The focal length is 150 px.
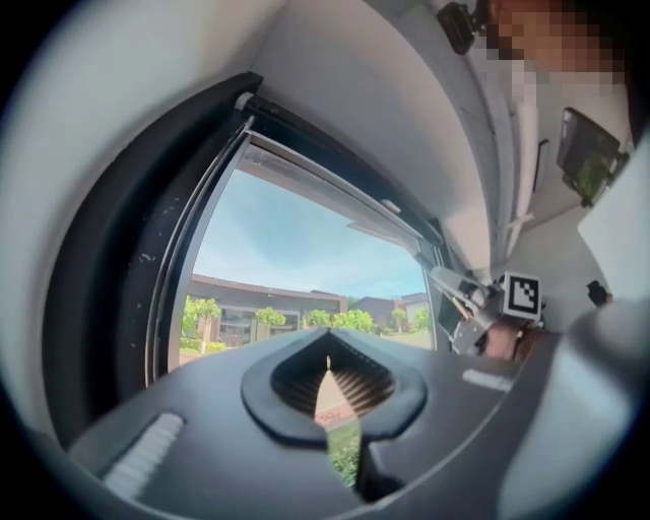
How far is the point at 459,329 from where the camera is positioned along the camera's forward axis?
0.179m

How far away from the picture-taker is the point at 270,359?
65mm

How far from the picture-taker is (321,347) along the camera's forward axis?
0.092 metres

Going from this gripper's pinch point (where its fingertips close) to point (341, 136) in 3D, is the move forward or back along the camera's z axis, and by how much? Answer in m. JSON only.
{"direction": "forward", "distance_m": 0.229}

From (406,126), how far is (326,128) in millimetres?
207

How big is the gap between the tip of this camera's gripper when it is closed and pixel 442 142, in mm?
548

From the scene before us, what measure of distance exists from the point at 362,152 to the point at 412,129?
15.3cm

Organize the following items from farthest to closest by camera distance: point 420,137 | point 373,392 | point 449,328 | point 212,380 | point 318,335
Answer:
1. point 420,137
2. point 449,328
3. point 318,335
4. point 373,392
5. point 212,380

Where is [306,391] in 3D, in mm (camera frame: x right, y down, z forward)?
(-11, 81, 75)

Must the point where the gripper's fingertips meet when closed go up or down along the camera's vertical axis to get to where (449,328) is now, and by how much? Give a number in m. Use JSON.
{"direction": "down", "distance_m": 0.071}

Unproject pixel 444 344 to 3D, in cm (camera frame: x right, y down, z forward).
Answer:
(44.7, 32.9, 44.8)

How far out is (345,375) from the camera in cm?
8.4

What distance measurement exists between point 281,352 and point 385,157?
511 millimetres

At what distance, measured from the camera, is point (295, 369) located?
0.231 ft

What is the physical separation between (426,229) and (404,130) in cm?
33.3

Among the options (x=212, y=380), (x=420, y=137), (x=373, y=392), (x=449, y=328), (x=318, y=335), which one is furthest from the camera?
(x=420, y=137)

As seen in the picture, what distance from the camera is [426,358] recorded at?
0.061 metres

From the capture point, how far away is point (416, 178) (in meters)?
0.452

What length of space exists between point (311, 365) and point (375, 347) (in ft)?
0.131

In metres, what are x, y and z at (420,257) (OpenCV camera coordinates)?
(0.193, 0.001, 0.282)

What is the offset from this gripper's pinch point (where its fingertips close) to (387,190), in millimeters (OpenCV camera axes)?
(151, -224, 250)

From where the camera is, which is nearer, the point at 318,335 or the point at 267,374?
the point at 267,374

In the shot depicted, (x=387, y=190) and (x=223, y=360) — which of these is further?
(x=387, y=190)

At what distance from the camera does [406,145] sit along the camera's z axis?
1.145 feet

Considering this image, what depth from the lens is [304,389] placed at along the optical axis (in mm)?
74

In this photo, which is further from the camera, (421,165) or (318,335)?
(421,165)

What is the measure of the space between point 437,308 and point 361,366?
61.6 cm
